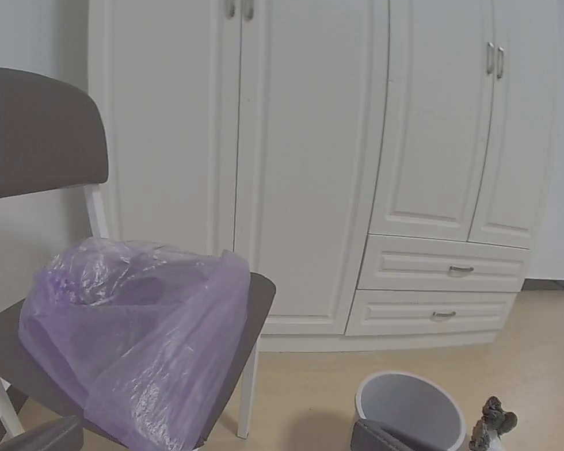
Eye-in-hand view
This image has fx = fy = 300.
> Which one is closer up, the point at (x=2, y=335) or the point at (x=207, y=205)? Format: JSON
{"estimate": "point at (x=2, y=335)"}
> I need to know: is the point at (x=465, y=171) over 1.4 metres from the camera? Format: JSON
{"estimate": false}
> What depth does the camera see the point at (x=370, y=155) at (metres)? Format: JSON
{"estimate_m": 0.847}
> depth from camera for the point at (x=364, y=196)
(in metres) Format: JSON
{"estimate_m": 0.876}
